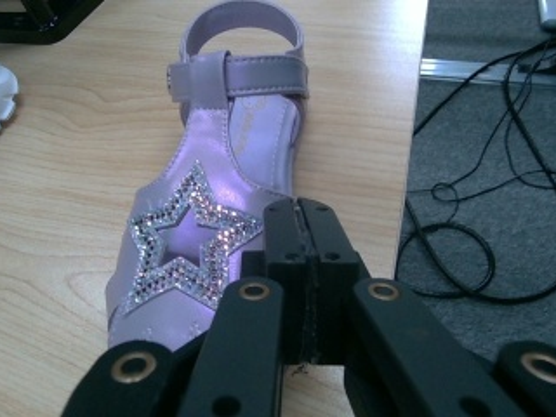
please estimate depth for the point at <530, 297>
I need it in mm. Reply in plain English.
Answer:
I'd estimate 768 millimetres.
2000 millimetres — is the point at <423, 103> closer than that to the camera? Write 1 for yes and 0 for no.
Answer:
1
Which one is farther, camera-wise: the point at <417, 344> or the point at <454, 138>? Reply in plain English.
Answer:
I think the point at <454, 138>.
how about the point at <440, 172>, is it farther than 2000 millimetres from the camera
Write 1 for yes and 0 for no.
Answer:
0
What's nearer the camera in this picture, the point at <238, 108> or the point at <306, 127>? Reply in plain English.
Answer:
The point at <238, 108>, I think.
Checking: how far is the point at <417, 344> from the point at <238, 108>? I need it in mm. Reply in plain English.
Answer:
Roughly 115 millimetres in a straight line.
